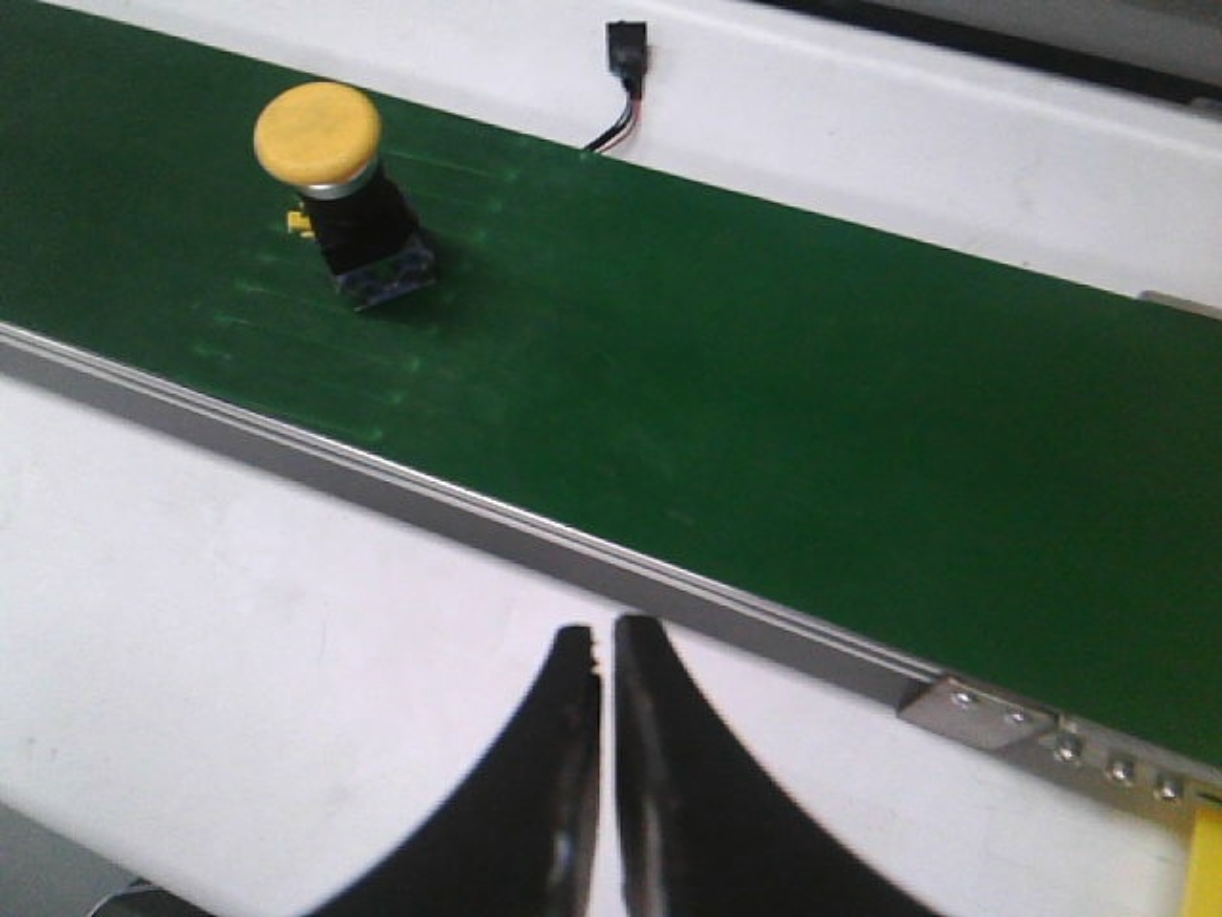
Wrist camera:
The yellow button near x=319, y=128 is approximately 0.036 meters in width.
